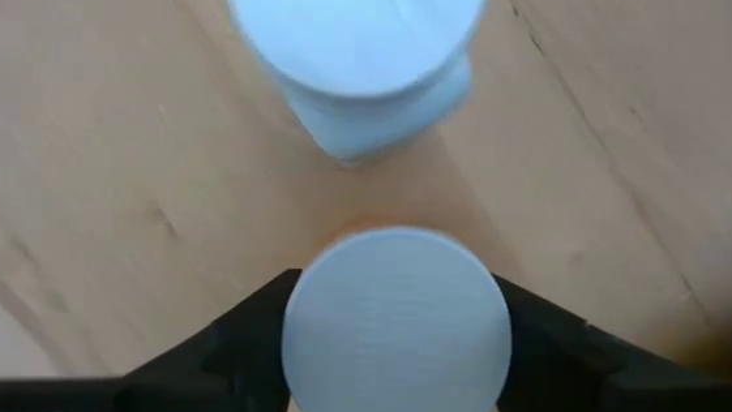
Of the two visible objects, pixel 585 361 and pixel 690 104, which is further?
pixel 690 104

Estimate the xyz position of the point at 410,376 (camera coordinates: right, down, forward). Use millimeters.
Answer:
(8, 33, 80)

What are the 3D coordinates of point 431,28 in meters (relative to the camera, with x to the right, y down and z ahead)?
(0.009, -0.024, 0.058)

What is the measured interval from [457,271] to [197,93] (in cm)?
10.9

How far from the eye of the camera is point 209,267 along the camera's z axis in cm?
14.6

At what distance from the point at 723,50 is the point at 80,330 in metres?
0.24

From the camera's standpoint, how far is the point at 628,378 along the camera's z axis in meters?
0.06

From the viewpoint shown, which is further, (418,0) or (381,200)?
(381,200)

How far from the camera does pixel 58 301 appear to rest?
0.479 feet

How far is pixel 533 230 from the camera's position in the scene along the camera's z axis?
0.480 feet

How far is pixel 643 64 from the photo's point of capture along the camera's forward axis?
0.469 feet

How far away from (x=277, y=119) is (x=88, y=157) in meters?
0.07

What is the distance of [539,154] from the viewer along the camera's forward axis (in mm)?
145

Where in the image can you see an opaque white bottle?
[358,55]

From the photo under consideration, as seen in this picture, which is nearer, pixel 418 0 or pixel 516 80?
pixel 418 0

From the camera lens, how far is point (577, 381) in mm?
67

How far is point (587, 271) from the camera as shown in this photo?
0.15 m

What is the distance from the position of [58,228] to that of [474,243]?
14.6 cm
